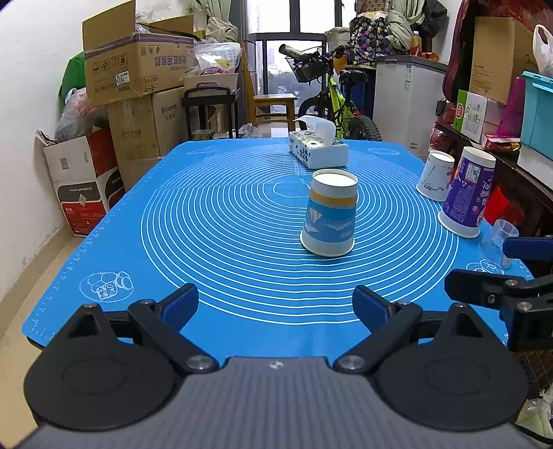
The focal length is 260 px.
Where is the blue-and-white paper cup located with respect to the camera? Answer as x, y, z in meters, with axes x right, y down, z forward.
(0.055, -0.011, 0.265)

